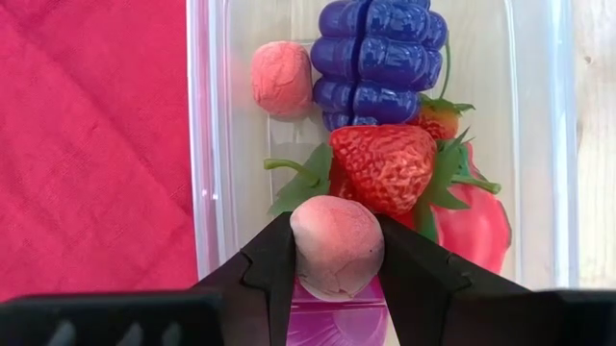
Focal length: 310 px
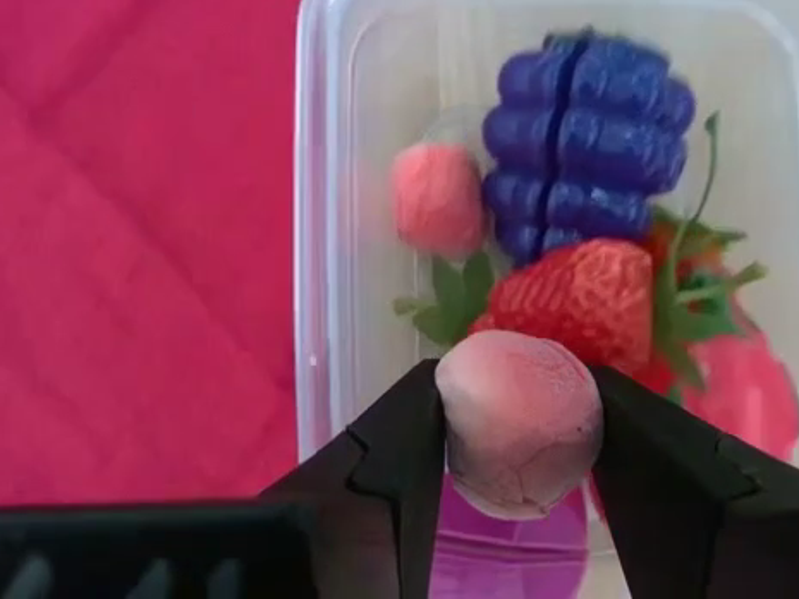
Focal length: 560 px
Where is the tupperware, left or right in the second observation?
right

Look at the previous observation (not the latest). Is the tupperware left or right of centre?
right

